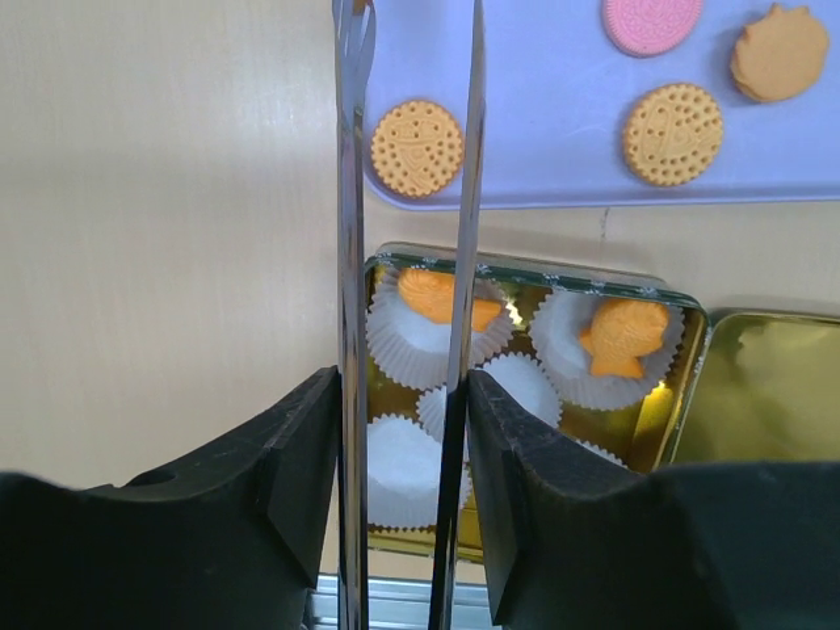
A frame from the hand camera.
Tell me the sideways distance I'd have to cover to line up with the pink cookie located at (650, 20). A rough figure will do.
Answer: 11 centimetres to the right.
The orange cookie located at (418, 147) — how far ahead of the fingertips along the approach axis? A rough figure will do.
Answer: Approx. 15 centimetres.
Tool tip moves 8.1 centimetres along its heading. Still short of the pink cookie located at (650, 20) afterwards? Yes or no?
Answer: Yes.
